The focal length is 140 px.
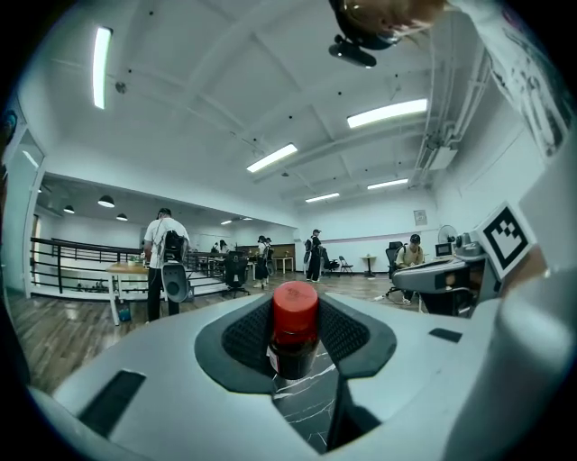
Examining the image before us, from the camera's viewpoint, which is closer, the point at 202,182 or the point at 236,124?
the point at 236,124

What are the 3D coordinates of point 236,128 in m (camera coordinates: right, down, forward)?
(-1.238, -2.266, 2.531)

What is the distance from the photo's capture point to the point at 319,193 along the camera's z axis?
497.1cm

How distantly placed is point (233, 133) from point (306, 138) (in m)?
1.719

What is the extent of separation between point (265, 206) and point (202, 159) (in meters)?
2.589

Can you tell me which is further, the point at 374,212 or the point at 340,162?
the point at 374,212

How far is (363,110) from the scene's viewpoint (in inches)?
78.25

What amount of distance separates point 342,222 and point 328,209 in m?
0.869

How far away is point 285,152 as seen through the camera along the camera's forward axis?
2.304m

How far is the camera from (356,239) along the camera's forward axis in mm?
5268

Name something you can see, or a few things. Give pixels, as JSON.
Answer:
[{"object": "small bottle", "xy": [294, 327]}]

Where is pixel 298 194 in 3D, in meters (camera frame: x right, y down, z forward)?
(0.292, -1.402, 5.387)

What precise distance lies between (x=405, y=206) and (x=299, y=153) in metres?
4.435

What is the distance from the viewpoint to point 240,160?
11.735 feet

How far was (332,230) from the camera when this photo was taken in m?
5.833

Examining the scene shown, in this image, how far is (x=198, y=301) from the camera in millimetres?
2295

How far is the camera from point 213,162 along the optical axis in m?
3.292

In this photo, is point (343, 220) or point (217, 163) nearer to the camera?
point (217, 163)
